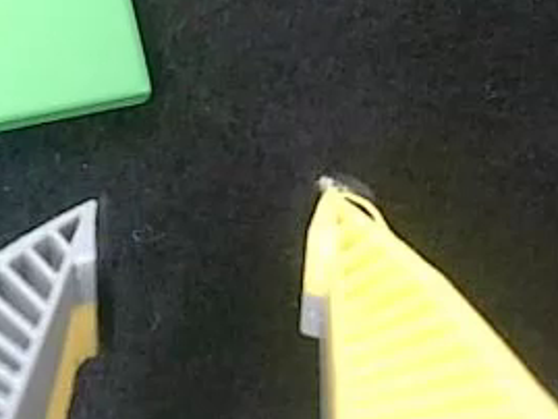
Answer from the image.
From where the picture was taken, the green square seen at column 28, row 21 is about 15.4 cm away.
For point column 67, row 200 versus point column 96, row 270, closer to the camera is point column 96, row 270.
Straight-line distance, point column 104, row 13 to the green square seen at column 28, row 21: 1.3 cm.
As far as I can tell, point column 536, row 353 is 17.9 cm from the camera.
Between point column 532, row 337 and point column 496, row 364, the one lying at greater depth is point column 532, row 337.
